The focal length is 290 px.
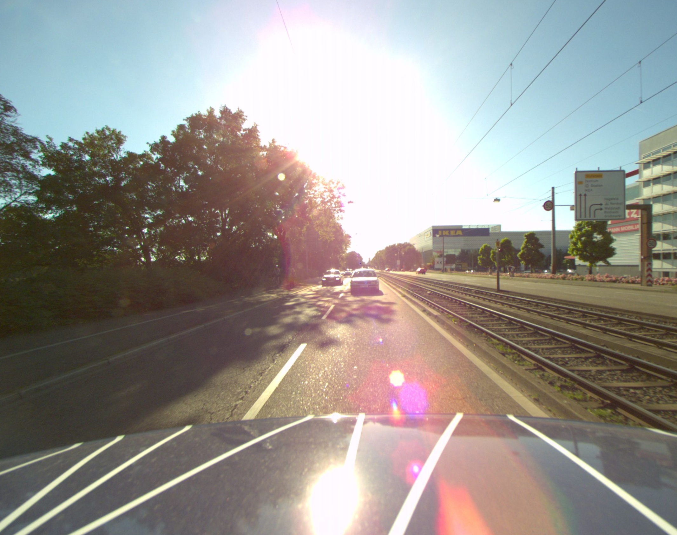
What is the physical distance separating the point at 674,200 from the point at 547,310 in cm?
6037

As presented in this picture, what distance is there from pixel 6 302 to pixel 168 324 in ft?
10.8

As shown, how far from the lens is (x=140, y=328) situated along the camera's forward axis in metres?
8.73

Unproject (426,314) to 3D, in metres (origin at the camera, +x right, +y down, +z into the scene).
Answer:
(2.81, 1.49, 8.84)

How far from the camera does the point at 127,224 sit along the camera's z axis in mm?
19564

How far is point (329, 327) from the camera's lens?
8118mm

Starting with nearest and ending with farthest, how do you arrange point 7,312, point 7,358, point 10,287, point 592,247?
point 7,358
point 7,312
point 10,287
point 592,247

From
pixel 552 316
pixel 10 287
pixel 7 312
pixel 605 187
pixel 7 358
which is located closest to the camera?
pixel 7 358

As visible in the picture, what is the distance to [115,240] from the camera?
18.5 metres

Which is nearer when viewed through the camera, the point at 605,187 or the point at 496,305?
the point at 496,305

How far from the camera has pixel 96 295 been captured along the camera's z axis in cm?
992

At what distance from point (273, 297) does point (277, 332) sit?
9.84 meters

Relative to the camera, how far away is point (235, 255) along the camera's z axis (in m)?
21.5

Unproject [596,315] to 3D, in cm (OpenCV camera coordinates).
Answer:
(915, 169, 943)

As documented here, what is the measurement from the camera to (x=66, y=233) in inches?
409

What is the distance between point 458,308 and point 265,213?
534 inches

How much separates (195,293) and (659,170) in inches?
2912

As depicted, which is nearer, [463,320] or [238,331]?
[238,331]

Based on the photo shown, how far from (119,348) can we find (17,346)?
2469 millimetres

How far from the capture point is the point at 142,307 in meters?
11.5

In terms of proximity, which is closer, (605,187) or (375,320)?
(375,320)

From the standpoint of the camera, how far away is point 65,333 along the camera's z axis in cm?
839

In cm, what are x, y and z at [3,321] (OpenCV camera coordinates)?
(-783, 129, 752)
